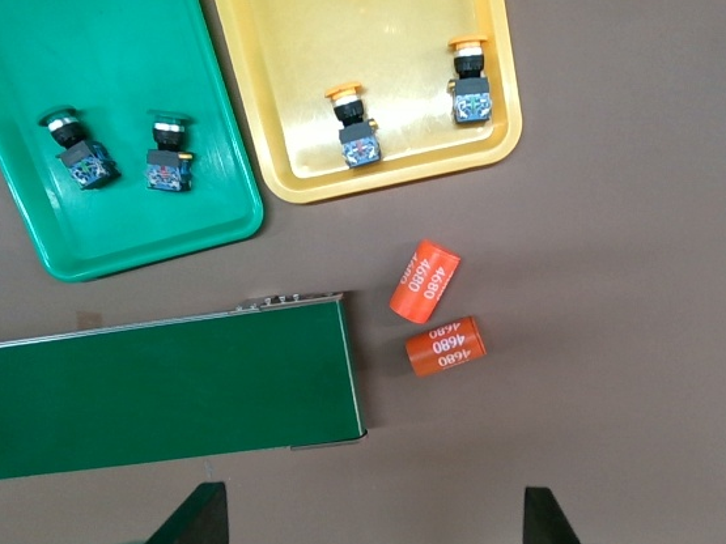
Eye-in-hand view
**Which side of the fingers is the orange cylinder near column 453, row 344 on, and how far over (centimetres)? A rough figure will do.**
6 cm to the right

**Distance of the orange cylinder near column 453, row 344 from the lens (centimetres)? A rough figure will do.**
approx. 55 cm

